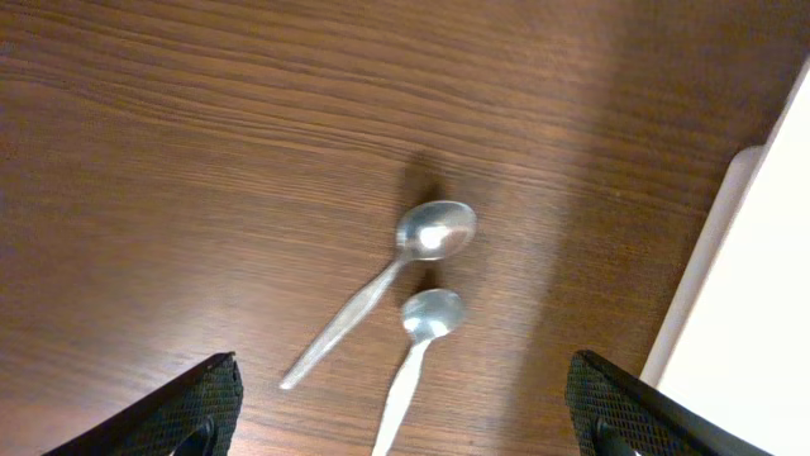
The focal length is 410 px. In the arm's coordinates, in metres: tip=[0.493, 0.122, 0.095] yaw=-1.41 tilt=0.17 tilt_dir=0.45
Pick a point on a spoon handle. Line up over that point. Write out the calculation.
Spoon handle: at (363, 299)
Spot straight below the gripper: (414, 244)
Error right in the picture ≈ -0.025 m
Error up in the picture ≈ -0.033 m
Picture right, in the arm's axes = (cos(yaw), sin(yaw)) = (cos(-1.41), sin(-1.41)) = (0.160, -0.987)
Picture up, in the arm's axes = (-sin(yaw), cos(yaw)) = (0.987, 0.160)
Move = error right × picture right + error up × picture up = -0.025 × (0.160, -0.987) + (-0.033) × (0.987, 0.160) = (-0.037, 0.019) m
New position = tip + move = (0.493, 0.122) + (-0.037, 0.019) = (0.456, 0.141) m
Distance to move = √((-0.037)² + 0.019²) = 0.042 m
Already lined up (within 0.02 m)? 0.042 ≥ 0.02, so no
